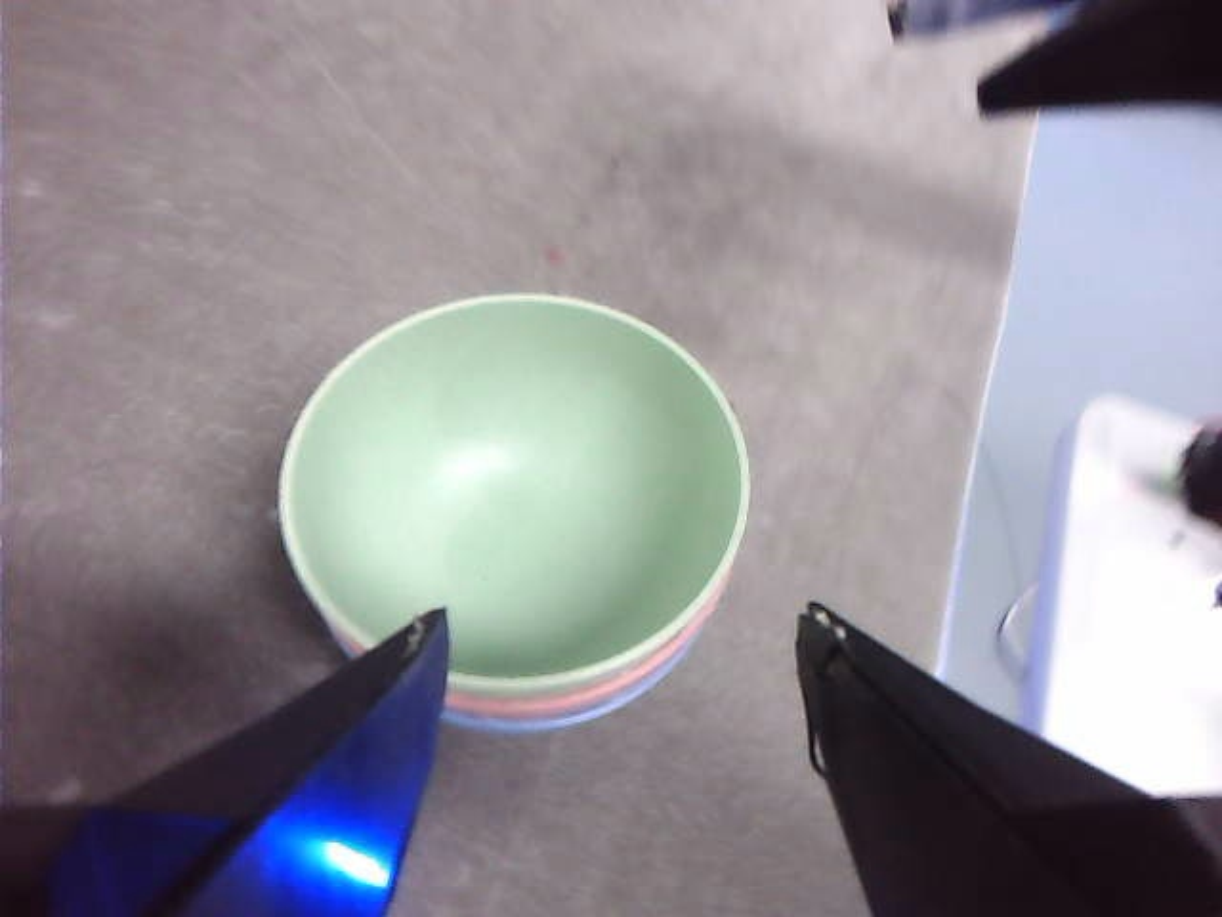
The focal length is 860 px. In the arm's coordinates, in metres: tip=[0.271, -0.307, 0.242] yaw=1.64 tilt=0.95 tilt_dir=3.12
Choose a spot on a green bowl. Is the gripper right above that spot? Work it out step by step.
Green bowl: at (524, 463)
Where the gripper would land: (553, 877)
Offset right in the image ≈ -0.021 m
Offset up in the image ≈ 0.149 m
Image right, in the arm's axes = (cos(yaw), sin(yaw)) = (cos(1.64), sin(1.64)) = (-0.069, 0.998)
Image up, in the arm's axes = (-sin(yaw), cos(yaw)) = (-0.998, -0.069)
Move = offset right × image right + offset up × image up = -0.021 × (-0.069, 0.998) + 0.149 × (-0.998, -0.069) = (-0.147, -0.031) m
Goal = tip + move = (0.271, -0.307) + (-0.147, -0.031) = (0.124, -0.338) m
Length of the move = √((-0.147)² + (-0.031)²) = 0.150 m
Lined up (within 0.02 m)? 0.150 ≥ 0.02, so no
